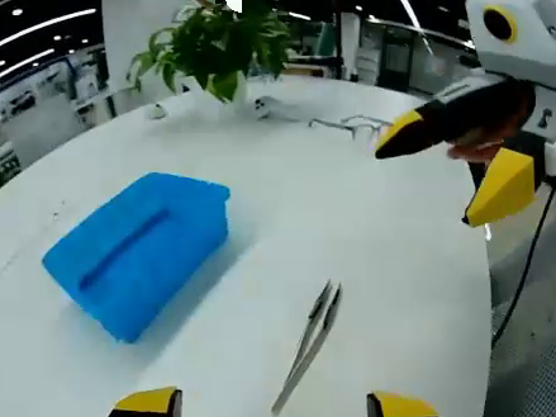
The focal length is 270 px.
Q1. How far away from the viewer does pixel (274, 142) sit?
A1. 505 mm

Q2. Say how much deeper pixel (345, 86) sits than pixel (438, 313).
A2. 1071 mm

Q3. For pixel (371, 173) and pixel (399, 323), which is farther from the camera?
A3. pixel (371, 173)

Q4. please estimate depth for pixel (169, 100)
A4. 1007 mm

